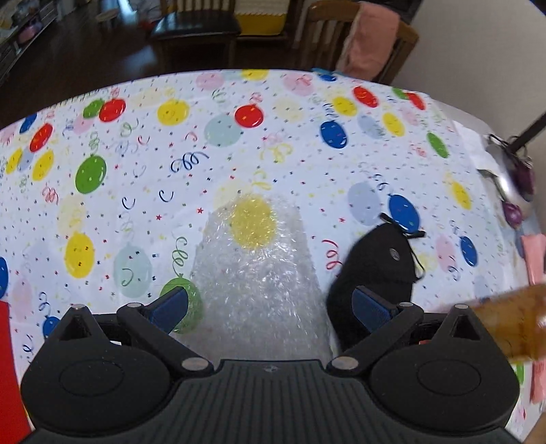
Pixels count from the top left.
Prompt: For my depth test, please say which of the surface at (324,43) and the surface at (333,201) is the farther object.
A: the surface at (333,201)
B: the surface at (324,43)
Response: B: the surface at (324,43)

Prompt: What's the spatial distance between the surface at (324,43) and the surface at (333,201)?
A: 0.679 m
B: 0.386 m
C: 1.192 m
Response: A: 0.679 m

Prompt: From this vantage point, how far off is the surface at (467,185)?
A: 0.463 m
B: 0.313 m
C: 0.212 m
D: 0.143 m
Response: B: 0.313 m

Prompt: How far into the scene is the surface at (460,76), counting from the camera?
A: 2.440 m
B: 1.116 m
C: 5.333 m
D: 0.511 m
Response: D: 0.511 m

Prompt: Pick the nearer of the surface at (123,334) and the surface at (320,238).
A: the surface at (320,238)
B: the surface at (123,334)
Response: B: the surface at (123,334)

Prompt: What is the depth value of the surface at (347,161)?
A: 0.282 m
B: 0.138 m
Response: A: 0.282 m

